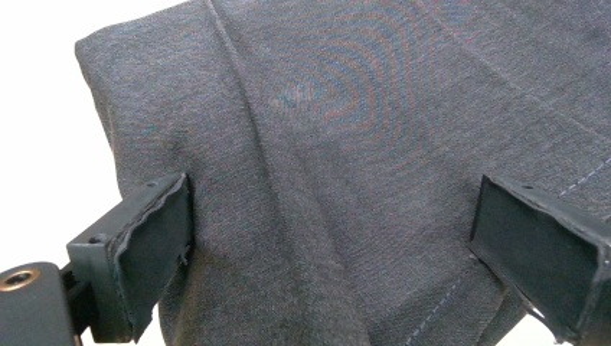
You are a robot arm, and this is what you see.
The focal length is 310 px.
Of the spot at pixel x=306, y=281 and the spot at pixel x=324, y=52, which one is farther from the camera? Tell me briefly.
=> Probably the spot at pixel x=324, y=52.
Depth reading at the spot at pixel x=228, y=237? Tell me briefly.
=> 10.7 cm from the camera.
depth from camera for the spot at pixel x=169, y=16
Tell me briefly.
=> About 18.2 cm.
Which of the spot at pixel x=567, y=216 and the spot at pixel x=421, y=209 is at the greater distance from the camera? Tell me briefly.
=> My answer is the spot at pixel x=421, y=209.
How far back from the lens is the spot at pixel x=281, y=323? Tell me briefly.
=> The camera is 9.2 cm from the spot at pixel x=281, y=323.
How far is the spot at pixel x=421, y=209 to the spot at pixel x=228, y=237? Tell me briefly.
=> The distance is about 7.0 cm.
